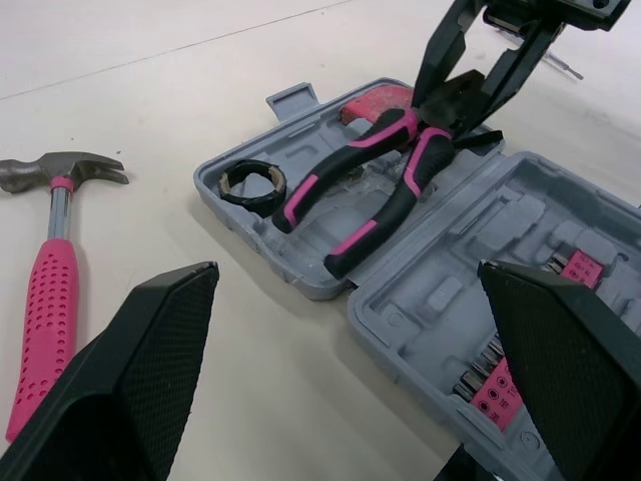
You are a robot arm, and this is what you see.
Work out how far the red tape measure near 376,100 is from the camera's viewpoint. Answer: 0.296 metres.
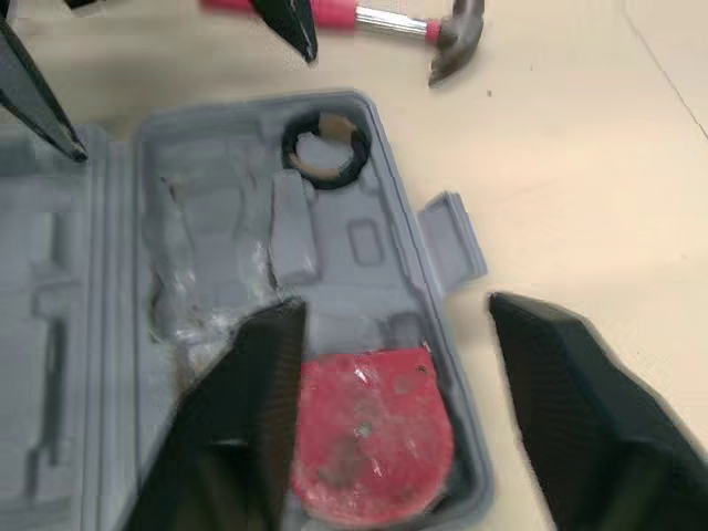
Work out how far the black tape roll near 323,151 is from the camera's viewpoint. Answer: 0.217 metres.
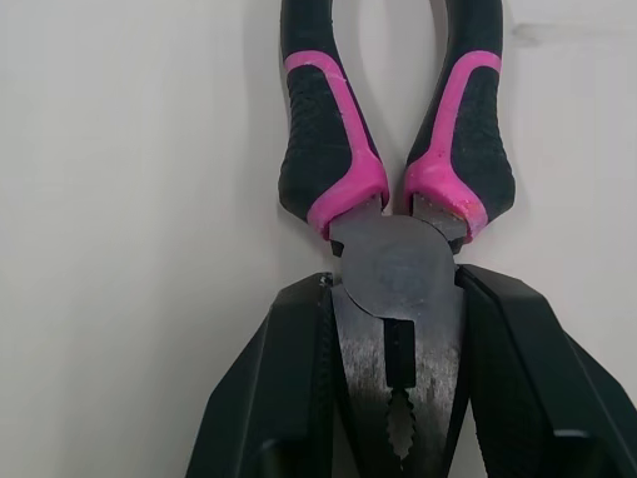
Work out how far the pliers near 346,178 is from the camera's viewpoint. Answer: 0.095 metres.
